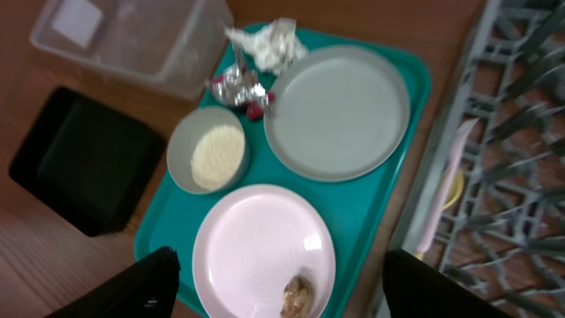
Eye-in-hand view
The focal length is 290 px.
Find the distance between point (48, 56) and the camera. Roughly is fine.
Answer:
By my estimate, point (48, 56) is 630 mm from the camera.
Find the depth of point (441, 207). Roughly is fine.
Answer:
The camera sees point (441, 207) at a depth of 283 mm.
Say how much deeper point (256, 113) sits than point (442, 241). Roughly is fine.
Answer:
From the viewpoint, point (256, 113) is farther than point (442, 241) by approximately 92 mm.
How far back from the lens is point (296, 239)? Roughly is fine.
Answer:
The camera sees point (296, 239) at a depth of 360 mm.
